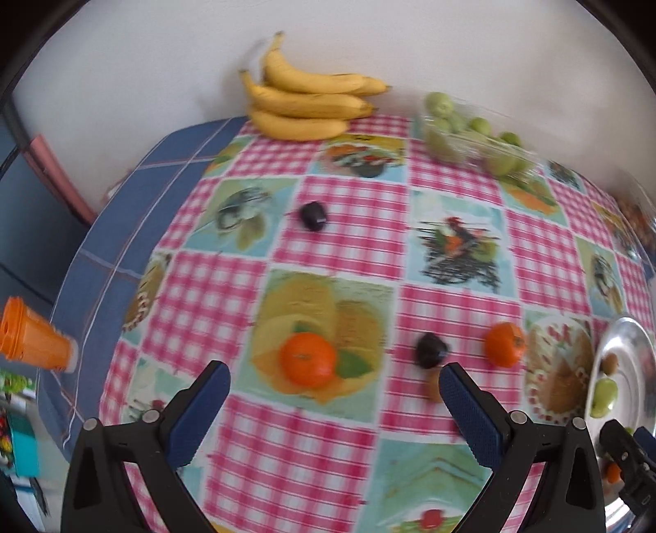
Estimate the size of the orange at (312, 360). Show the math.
True size ≈ 3.9 cm
Endpoints: (279, 360), (336, 360)
Size in the image = 336 - 279 = 57 px
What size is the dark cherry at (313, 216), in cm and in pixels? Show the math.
True size ≈ 2.5 cm
Endpoints: (301, 220), (326, 212)
Size in the image = √((326 - 301)² + (220 - 212)²) = 26 px
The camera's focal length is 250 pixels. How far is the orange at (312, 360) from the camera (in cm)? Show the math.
Depth = focal length × true size / size in the image = 250 × 3.9 / 57 = 17.1 cm
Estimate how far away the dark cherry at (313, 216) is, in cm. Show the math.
Depth = focal length × true size / size in the image = 250 × 2.5 / 26 = 24.0 cm
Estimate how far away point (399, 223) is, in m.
0.243
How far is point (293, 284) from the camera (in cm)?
22.3
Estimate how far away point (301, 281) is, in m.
0.224
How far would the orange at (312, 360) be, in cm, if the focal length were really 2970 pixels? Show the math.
Depth = focal length × true size / size in the image = 2970 × 3.9 / 57 = 203.2 cm
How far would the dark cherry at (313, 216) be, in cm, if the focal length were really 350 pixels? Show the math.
Depth = focal length × true size / size in the image = 350 × 2.5 / 26 = 33.7 cm
